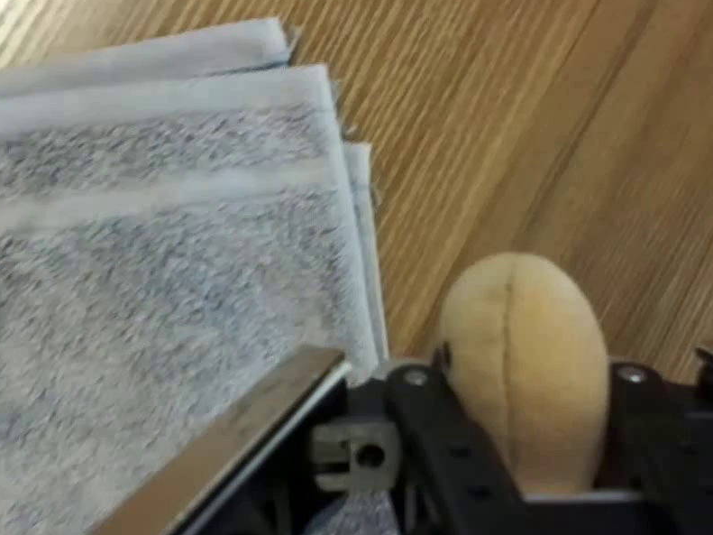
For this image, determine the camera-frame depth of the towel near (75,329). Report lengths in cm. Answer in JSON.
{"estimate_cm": 21.0}

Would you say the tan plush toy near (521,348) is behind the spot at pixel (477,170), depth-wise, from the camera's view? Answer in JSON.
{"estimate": false}

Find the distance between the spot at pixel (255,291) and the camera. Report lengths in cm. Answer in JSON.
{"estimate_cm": 23.1}

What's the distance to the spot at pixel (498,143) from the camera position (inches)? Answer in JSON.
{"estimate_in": 9.8}

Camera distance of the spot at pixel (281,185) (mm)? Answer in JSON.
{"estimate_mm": 230}

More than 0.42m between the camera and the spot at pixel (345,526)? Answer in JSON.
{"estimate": false}

